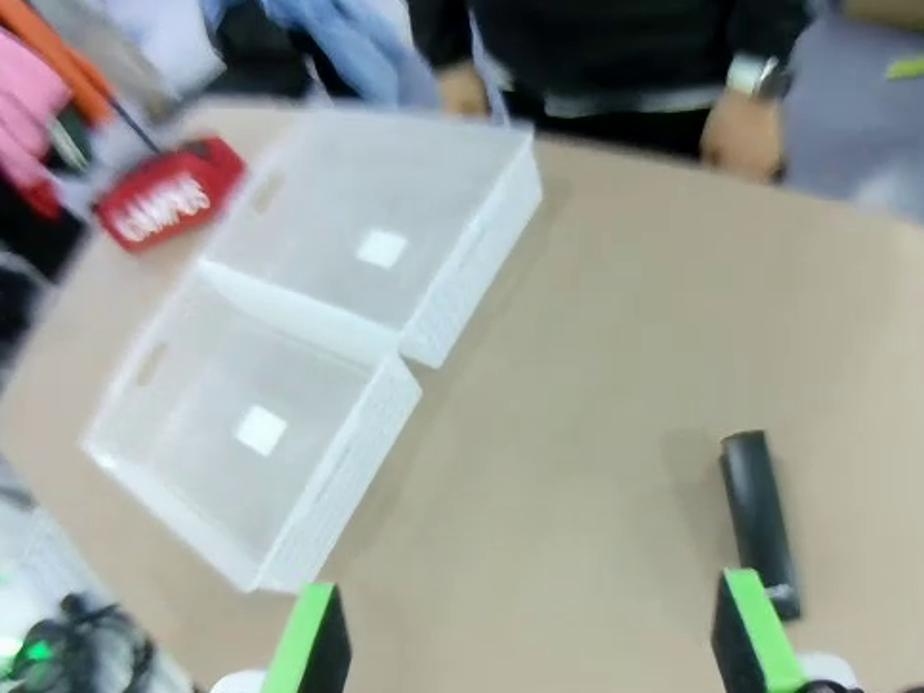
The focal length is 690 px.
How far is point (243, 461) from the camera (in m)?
0.598
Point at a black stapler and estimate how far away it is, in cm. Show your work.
Pixel: (760, 506)
Endpoints: (733, 534), (784, 523)
Apparent size = sqrt((784 - 733)^2 + (534 - 523)^2) = 52 px
Real size: about 3.1 cm
Distance = focal length * real size / apparent size = 690 * 3.1 / 52 = 41.1 cm
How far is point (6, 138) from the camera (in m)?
1.303
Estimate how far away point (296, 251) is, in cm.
69.6
